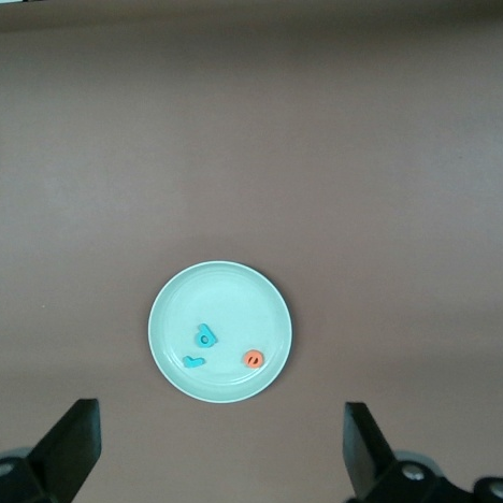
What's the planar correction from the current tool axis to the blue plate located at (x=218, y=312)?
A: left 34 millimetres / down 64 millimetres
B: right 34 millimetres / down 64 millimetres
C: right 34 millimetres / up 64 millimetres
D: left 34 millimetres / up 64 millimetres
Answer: A
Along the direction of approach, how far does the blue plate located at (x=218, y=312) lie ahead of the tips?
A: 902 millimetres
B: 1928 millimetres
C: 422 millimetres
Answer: C
